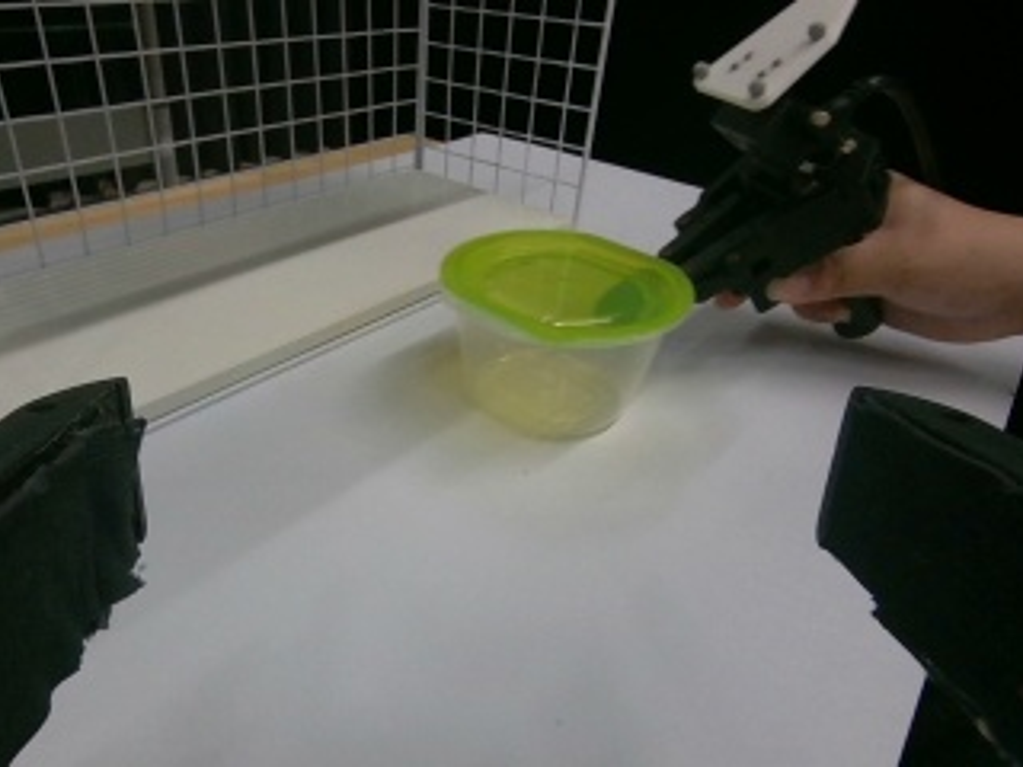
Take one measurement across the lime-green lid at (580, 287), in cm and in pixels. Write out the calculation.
Physical span ≈ 10.5 cm
Edges: (445, 287), (692, 287)
Span in pixels = 692 - 445 = 247 px
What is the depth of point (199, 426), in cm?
29.8
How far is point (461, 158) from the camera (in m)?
0.627
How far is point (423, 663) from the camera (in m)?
0.207
